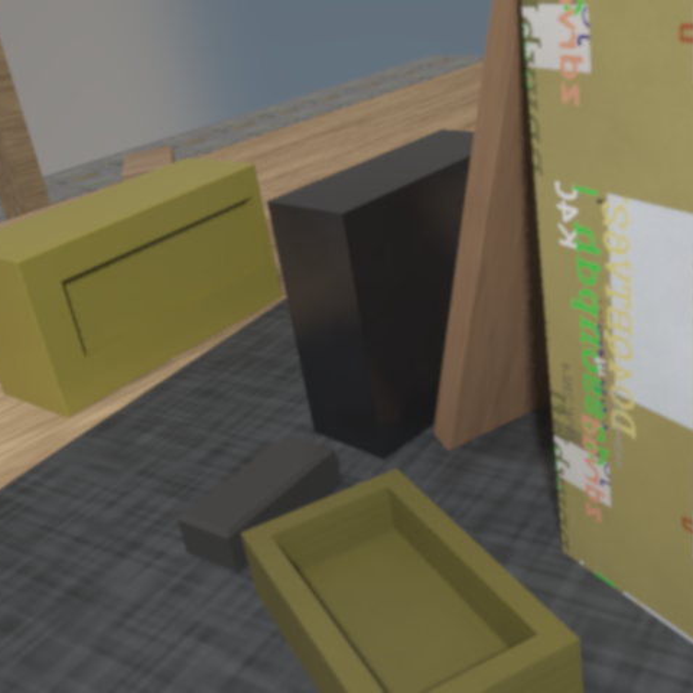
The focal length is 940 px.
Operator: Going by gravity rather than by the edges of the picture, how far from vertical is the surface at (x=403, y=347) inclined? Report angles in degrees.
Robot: 0 deg
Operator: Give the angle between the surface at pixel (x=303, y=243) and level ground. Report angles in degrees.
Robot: 90 deg
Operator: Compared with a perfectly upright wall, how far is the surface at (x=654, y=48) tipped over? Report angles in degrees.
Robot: 0 deg
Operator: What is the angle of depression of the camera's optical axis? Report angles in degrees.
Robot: 25 deg
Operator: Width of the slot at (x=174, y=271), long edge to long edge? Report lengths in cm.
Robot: 3.3 centimeters
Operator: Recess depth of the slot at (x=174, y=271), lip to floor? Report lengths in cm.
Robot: 0.6 centimeters
